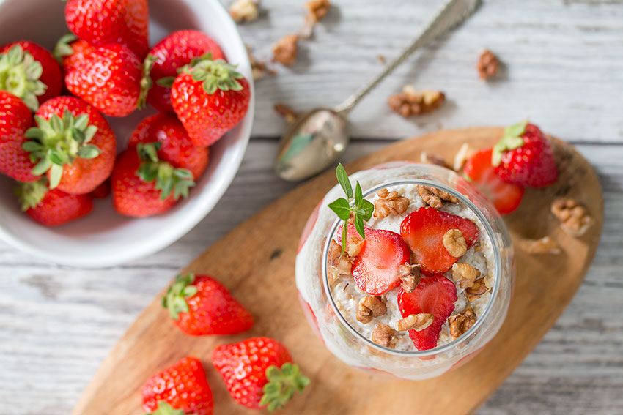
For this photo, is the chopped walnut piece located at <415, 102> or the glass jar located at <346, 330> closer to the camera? I'd say the glass jar.
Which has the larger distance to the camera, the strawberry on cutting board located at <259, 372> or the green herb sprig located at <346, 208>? It's the strawberry on cutting board.
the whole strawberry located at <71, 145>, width Looks like 3.8 cm.
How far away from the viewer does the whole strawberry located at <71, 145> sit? The camera is 37.2 cm from the whole strawberry located at <71, 145>.
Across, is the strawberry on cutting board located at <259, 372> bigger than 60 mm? No.
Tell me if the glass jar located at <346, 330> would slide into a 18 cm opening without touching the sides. Yes.
